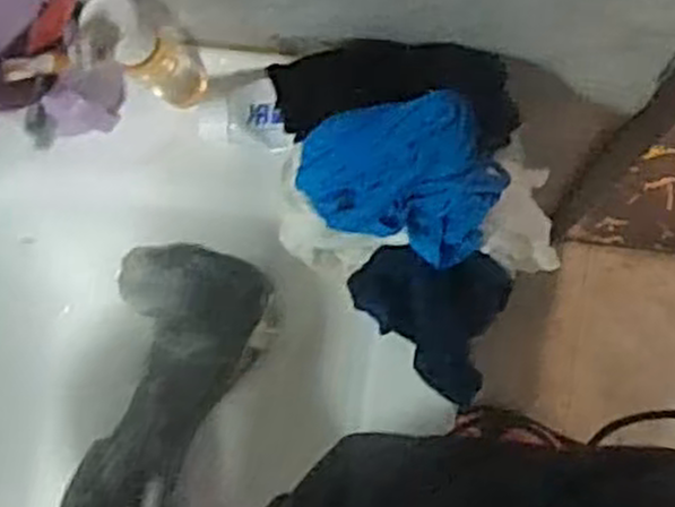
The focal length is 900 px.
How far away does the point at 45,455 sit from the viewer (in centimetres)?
76.0

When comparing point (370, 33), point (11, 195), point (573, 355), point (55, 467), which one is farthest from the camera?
point (573, 355)

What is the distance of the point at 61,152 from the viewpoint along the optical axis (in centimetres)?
70.8

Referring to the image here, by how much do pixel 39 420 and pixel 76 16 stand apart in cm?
36.1

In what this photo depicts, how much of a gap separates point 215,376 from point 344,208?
0.764ft

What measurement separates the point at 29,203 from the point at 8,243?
0.035 meters

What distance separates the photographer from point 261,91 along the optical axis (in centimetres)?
63.3

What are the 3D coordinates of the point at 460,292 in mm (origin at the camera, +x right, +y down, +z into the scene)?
(82, 26, 595)

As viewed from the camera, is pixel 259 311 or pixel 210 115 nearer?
pixel 210 115

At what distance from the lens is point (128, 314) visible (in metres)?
0.809

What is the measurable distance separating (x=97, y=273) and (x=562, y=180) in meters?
0.434

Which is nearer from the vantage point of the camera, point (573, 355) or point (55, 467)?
point (55, 467)

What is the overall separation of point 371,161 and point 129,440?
1.125ft

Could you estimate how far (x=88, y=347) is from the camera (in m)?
0.783

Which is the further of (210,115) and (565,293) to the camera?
(565,293)

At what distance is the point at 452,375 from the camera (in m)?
0.602

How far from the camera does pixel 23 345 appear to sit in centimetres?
73.2

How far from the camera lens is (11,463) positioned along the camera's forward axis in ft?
2.412

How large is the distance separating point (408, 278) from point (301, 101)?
0.137m

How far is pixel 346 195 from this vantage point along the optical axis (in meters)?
0.575

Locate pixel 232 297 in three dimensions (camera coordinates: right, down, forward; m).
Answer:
(-0.083, 0.035, 0.715)

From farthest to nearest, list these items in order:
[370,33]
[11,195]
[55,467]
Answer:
[55,467] > [11,195] > [370,33]

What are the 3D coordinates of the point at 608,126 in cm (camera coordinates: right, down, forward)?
(25.1, -11.7, 82.7)
